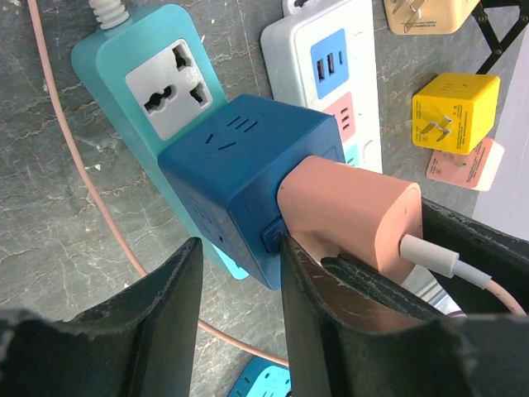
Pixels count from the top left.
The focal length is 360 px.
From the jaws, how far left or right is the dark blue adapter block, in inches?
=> 0.2 left
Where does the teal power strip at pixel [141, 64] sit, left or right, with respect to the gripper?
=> left
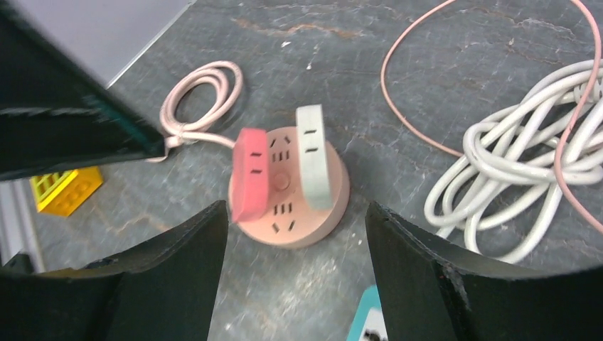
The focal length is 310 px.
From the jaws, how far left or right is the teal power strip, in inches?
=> 1.8 right
